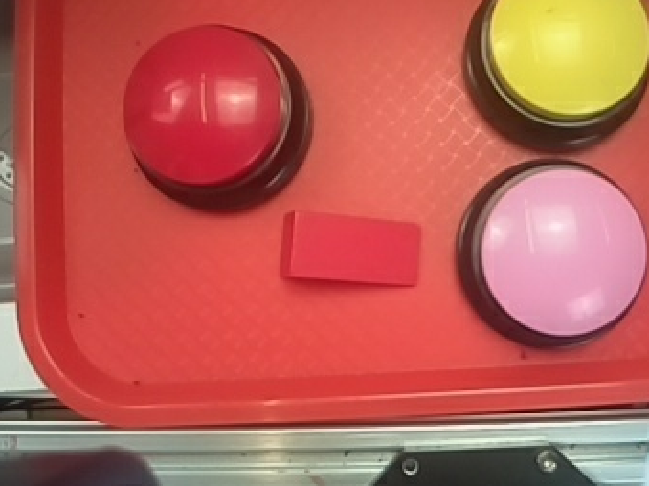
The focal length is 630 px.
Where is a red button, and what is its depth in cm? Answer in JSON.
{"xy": [213, 113], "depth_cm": 28.2}
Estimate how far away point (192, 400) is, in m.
0.297
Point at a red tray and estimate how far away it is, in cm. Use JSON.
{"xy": [64, 351], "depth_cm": 30.0}
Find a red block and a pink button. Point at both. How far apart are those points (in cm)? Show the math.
Red block: at (349, 249), depth ≈ 30.0 cm
Pink button: at (558, 249), depth ≈ 28.2 cm
Gap across the image ≈ 9.5 cm
Depth gap = 30.0 − 28.2 = 1.8 cm
Total distance = √(gap across the image² + depth gap²) = √(9.5² + 1.8²) = 9.7 cm
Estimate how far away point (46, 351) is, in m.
0.293
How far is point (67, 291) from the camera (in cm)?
30.7
